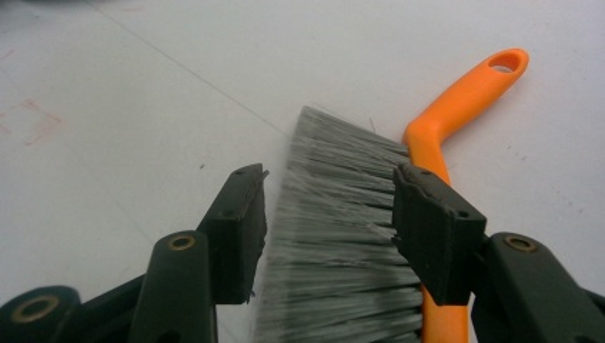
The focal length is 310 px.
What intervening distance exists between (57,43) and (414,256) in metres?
0.315

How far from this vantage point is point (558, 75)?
210mm

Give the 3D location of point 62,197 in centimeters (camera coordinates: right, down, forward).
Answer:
(-13.1, 1.5, 16.8)

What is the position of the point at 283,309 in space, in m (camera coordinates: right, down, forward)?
(-0.008, 0.059, 0.132)

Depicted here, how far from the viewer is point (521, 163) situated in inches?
6.66

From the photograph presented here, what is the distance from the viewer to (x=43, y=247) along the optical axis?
0.499 ft

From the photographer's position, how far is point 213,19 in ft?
0.874

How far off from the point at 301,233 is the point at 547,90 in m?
0.187

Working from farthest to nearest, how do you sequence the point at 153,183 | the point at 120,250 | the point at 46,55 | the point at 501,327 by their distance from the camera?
the point at 46,55, the point at 153,183, the point at 120,250, the point at 501,327

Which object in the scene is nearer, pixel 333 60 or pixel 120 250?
pixel 120 250

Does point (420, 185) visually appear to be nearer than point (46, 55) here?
Yes

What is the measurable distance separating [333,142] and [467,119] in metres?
0.079

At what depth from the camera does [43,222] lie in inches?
6.31

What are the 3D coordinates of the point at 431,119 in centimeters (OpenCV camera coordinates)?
(7.4, -3.0, 17.7)

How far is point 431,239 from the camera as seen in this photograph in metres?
0.078

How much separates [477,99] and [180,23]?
0.239m

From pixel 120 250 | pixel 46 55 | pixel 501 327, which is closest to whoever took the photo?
pixel 501 327

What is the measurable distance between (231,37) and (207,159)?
4.78 inches

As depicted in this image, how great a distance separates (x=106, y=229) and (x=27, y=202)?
53 mm

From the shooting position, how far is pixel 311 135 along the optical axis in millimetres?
188

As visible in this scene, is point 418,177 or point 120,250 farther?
point 120,250

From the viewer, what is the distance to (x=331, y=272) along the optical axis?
141 mm

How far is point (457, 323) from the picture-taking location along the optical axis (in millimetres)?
101
